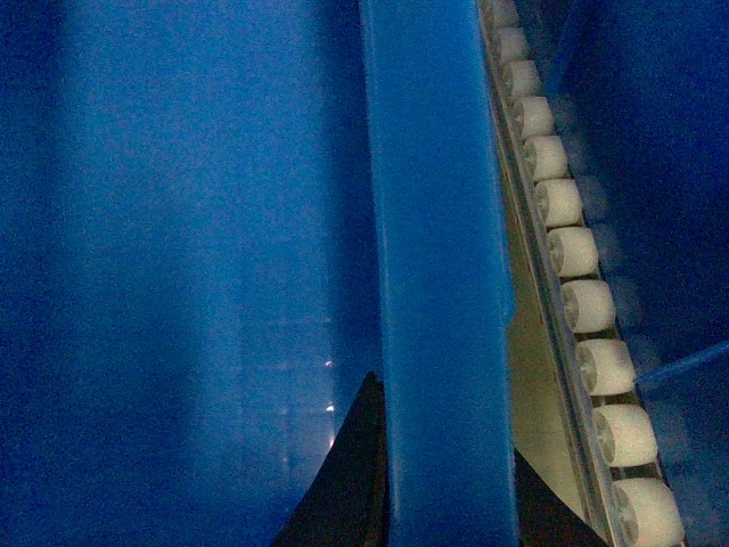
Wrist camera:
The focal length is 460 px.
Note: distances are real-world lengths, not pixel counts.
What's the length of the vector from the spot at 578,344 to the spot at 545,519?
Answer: roughly 22.6 centimetres
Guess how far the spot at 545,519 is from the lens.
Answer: Depth: 6.4 centimetres.
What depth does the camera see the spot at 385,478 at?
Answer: 6.7 centimetres or so.
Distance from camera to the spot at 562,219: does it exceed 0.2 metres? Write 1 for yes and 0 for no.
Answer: 1
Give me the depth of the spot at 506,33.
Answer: 36.7 centimetres, roughly.
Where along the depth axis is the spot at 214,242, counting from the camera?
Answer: About 22.2 centimetres from the camera.
